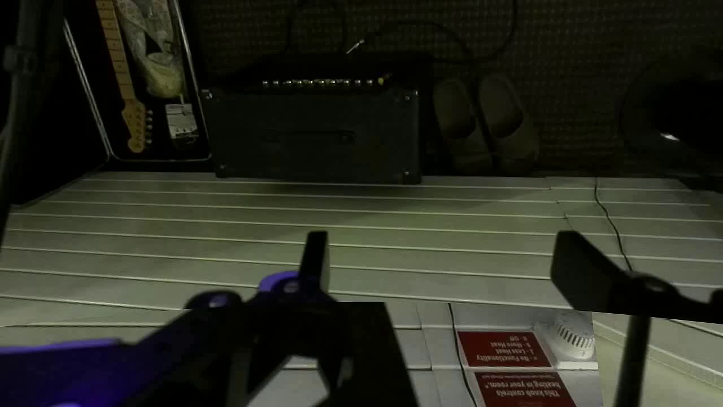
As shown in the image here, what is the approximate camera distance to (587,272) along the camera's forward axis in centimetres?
13.9

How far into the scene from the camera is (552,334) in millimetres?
483

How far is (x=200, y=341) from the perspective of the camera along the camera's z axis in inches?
3.68

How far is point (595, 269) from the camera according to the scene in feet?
0.44

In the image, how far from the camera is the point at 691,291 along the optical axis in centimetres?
54.1

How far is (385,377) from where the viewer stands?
82mm

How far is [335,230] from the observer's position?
69.3 cm

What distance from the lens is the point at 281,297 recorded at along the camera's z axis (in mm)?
115
